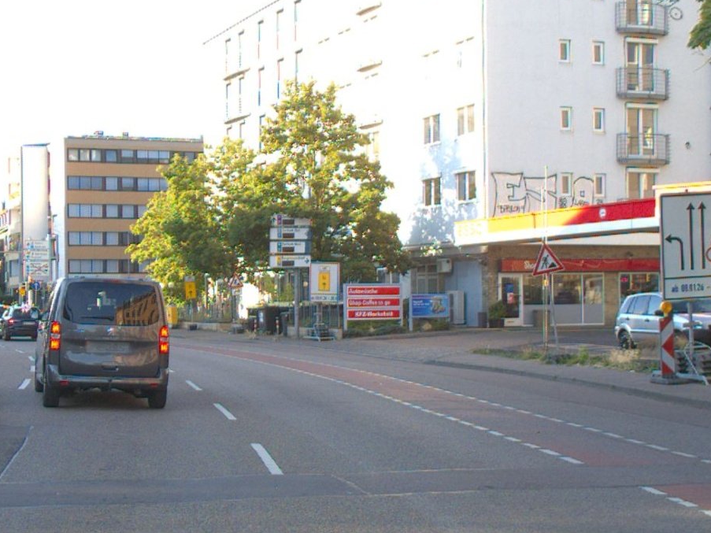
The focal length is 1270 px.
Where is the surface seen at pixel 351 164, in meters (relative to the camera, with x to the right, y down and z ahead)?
(-0.20, -4.31, 56.53)

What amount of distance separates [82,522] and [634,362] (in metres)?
21.8

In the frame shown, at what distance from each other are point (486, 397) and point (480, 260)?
114 feet

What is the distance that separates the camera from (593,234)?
186ft

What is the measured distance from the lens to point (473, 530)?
8.90 metres

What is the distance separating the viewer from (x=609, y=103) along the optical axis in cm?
5835

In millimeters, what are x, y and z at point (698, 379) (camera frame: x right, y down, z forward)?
(6287, 2004, 24303)

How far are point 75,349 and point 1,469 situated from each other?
260 inches

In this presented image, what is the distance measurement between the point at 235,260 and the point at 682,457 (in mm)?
58092

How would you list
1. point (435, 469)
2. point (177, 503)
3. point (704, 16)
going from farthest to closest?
point (704, 16) → point (435, 469) → point (177, 503)

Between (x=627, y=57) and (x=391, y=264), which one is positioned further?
(x=627, y=57)

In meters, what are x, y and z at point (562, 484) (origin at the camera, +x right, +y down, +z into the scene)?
(1.77, 1.79, 11.18)

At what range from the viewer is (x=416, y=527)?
29.6 feet

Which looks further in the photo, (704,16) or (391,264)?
(391,264)

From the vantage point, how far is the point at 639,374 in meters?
26.0

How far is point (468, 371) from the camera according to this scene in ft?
93.5

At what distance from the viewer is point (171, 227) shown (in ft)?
227

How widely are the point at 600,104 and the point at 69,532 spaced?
52.3 meters

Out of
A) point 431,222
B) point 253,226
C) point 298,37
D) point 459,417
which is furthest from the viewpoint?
point 298,37

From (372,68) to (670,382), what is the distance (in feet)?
142

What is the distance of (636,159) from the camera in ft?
193

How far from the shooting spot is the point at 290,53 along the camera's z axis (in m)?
74.4
